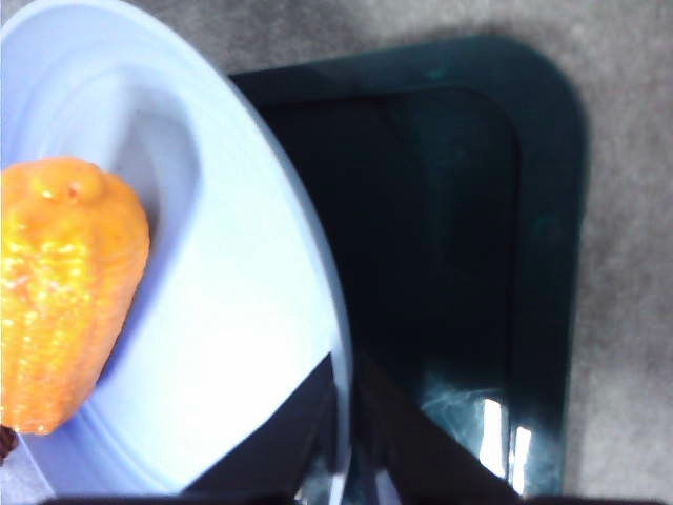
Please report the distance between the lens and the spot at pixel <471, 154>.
Around 108 millimeters
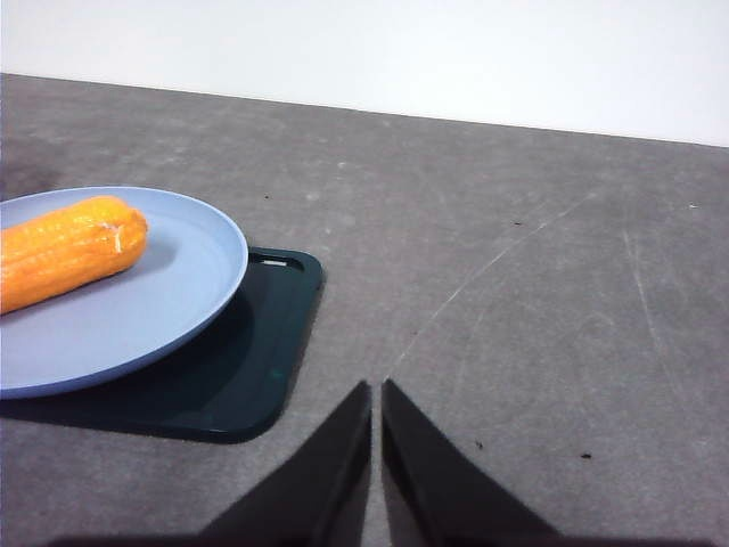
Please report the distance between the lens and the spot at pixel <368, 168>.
Around 525 millimeters
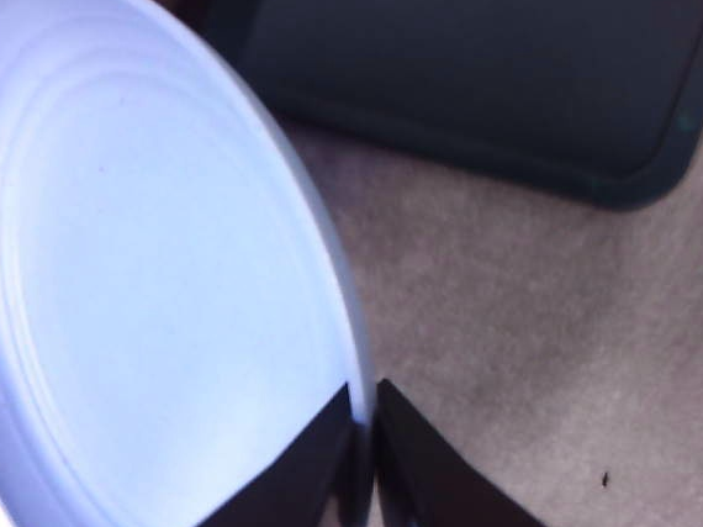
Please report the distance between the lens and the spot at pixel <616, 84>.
Around 229 millimeters
